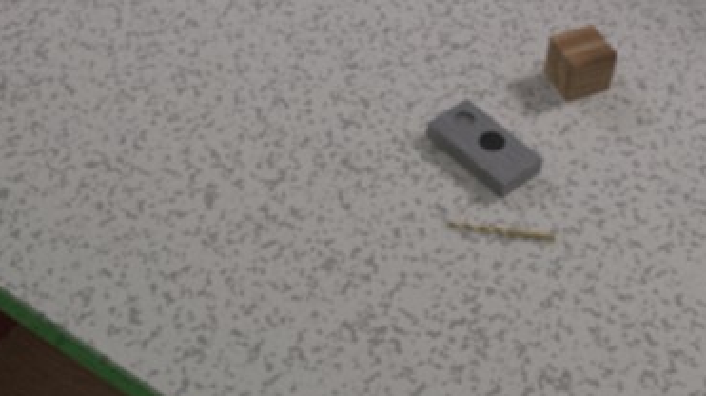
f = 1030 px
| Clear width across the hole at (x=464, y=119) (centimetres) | 1.3 |
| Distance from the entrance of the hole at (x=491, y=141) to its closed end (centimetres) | 1.2 |
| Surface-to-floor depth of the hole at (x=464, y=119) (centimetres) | 0.3 |
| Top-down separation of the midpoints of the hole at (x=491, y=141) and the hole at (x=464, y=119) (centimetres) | 2.5 |
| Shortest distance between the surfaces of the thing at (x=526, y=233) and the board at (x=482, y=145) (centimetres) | 2.4 |
